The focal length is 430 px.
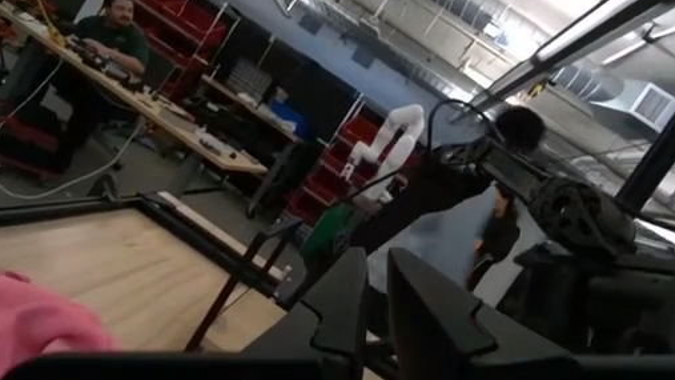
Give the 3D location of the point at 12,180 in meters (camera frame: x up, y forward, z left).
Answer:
(0.050, 2.306, 1.752)

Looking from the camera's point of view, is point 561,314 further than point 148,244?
No

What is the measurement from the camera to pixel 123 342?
46.1 cm

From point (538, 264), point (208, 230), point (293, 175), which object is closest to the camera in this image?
point (538, 264)

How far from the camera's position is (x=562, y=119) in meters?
4.245

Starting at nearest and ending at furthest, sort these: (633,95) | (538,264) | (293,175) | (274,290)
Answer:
(538,264), (274,290), (633,95), (293,175)

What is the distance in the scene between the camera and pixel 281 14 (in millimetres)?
4649

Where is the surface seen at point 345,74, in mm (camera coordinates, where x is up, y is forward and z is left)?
(1241, 4644, -85)

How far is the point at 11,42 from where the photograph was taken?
9.743 feet

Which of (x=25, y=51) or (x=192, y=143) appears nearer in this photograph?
(x=192, y=143)

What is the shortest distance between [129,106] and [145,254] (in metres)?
1.767

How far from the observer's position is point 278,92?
14.866 ft

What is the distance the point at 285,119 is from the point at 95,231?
3.948 meters

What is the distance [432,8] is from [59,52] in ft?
10.722

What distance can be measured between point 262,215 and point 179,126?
91.73 inches

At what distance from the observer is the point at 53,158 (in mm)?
2492

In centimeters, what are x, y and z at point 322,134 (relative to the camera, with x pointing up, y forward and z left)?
(58.3, 452.2, 15.3)

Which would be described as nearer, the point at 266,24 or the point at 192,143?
the point at 192,143

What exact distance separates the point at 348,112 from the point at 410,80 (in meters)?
0.780

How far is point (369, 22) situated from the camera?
14.823 feet

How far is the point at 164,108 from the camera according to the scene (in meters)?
2.406

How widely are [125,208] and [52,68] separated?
2151mm

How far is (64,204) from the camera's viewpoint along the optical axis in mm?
627
